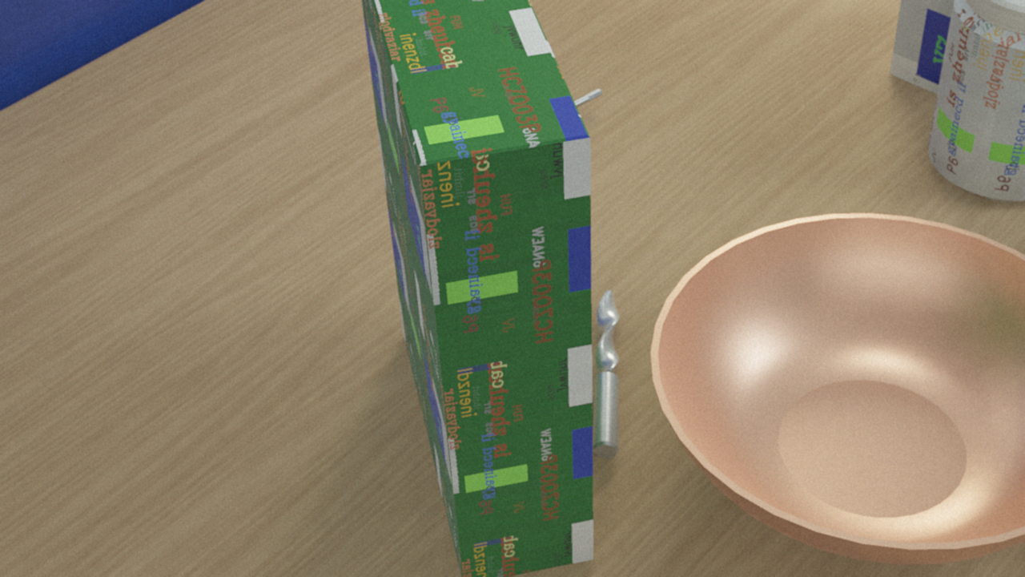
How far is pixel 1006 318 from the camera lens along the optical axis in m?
0.664

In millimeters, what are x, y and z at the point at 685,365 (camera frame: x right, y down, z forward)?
(76, 34, 647)

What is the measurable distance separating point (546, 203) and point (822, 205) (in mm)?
335

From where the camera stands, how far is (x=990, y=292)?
669 millimetres

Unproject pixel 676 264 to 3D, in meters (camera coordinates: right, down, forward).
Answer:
(0.083, -0.012, 0.748)

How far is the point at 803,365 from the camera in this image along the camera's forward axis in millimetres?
682

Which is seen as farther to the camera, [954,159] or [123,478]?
[954,159]

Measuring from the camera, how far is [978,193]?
0.770 meters

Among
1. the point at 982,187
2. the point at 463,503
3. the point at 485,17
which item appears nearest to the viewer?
the point at 485,17

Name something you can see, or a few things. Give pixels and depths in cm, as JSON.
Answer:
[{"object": "bowl", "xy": [856, 384], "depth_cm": 67.5}]

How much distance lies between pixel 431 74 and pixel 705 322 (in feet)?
0.725

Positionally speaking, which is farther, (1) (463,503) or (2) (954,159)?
(2) (954,159)

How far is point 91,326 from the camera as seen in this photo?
73.2 cm

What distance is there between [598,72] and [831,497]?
34.5 cm

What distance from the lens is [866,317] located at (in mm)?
689

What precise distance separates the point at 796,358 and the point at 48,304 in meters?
0.373

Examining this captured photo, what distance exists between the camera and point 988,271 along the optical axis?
2.193 ft

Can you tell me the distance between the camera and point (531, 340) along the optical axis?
52.0 cm
